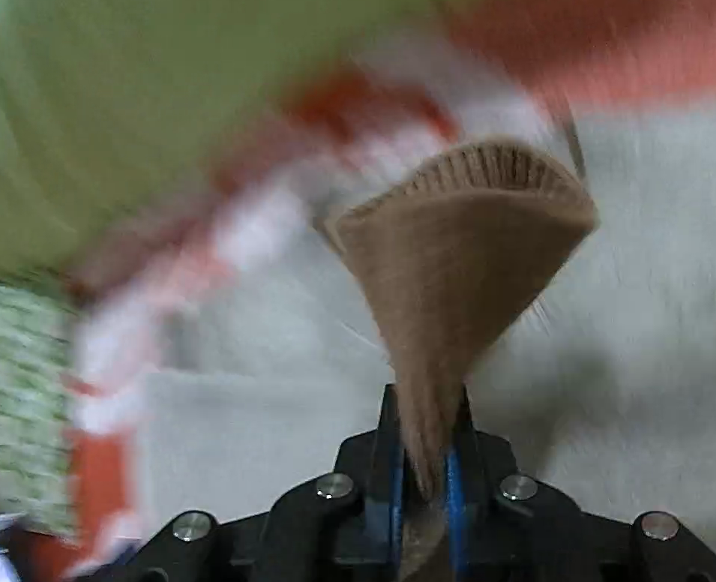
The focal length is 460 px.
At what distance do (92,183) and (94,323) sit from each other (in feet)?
0.727

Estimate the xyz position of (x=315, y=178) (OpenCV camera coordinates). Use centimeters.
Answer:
(-3.0, -7.5, 30.3)

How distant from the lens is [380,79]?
24.8 cm

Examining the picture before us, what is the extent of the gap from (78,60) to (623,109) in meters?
0.317

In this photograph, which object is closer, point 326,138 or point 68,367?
point 326,138

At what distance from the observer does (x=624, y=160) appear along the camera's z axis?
17.5 cm

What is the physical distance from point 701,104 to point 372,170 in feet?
0.626

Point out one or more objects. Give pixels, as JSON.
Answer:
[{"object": "brown cuff", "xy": [463, 250]}]

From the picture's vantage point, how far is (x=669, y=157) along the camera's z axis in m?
0.162

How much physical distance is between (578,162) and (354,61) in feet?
0.457

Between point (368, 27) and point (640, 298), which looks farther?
point (368, 27)

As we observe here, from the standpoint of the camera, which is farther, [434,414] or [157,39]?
[157,39]

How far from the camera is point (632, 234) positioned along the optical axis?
0.169 meters

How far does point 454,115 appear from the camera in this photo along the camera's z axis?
0.787ft

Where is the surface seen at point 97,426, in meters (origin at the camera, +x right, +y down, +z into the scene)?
(-0.292, 0.149, 0.436)

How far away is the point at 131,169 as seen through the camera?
0.347 m

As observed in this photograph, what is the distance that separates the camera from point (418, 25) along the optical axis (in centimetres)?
21.8

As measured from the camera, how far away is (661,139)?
16.5 centimetres
